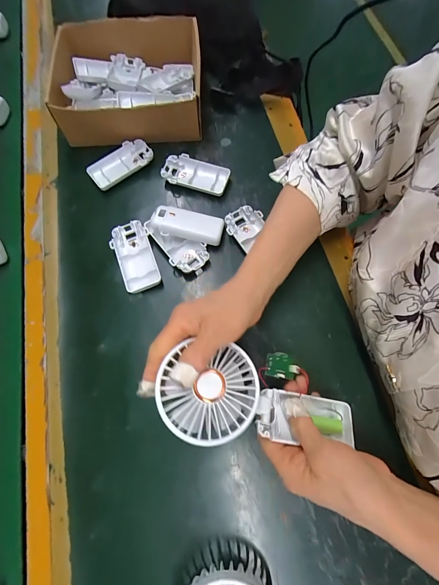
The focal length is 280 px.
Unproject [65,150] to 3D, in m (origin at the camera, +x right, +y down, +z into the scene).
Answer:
(-0.240, -0.221, 0.433)

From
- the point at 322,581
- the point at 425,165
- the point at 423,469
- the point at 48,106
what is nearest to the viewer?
the point at 425,165

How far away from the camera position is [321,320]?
338 millimetres

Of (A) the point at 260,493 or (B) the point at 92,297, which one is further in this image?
(B) the point at 92,297

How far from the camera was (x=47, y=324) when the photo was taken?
0.335m

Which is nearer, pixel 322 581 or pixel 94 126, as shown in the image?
pixel 322 581

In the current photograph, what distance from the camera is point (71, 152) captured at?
0.433m

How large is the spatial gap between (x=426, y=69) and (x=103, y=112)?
36.1cm

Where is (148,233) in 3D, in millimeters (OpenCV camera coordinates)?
(-93, -77, 361)

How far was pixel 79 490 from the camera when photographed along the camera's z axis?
0.283 meters

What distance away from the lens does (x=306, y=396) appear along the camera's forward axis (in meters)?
0.267

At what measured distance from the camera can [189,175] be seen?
0.412 m

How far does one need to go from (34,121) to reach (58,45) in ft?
0.381

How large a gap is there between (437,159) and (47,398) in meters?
0.421

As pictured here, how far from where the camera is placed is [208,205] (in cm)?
39.6

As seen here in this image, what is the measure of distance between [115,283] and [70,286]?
0.056 meters

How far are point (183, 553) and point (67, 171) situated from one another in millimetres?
502

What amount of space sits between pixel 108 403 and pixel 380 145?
1.218 feet

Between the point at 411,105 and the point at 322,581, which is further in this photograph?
the point at 322,581

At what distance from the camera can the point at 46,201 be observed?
0.397 metres

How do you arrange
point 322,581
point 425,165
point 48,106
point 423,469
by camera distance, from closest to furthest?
point 425,165 → point 423,469 → point 322,581 → point 48,106

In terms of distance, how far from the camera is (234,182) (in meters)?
0.411

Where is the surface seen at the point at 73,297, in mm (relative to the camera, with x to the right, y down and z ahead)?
(-181, 6, 343)
